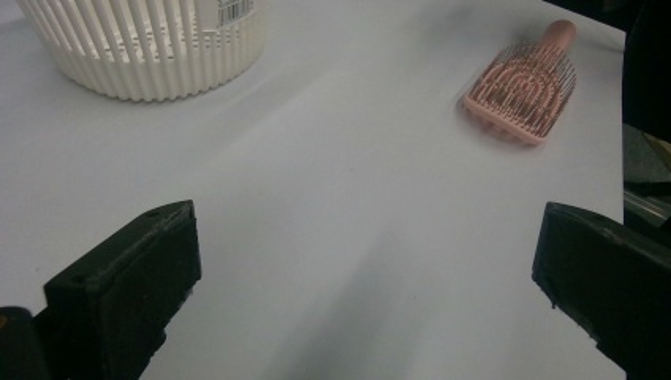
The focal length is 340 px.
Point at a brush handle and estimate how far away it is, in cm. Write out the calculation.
Position in the image: (561, 32)
Opposite edges: (547, 28), (572, 41)
Apparent size = √((572 - 547)² + (41 - 28)²) = 28 px
True size ≈ 2.9 cm
Distance = focal length × true size / apparent size = 340 × 2.9 / 28 = 35.2 cm
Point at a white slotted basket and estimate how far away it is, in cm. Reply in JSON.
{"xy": [132, 46], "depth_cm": 19.0}
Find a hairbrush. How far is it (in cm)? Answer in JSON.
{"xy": [516, 98], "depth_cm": 28.4}
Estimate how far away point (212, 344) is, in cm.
14.5
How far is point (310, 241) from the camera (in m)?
0.18
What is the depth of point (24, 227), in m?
0.16
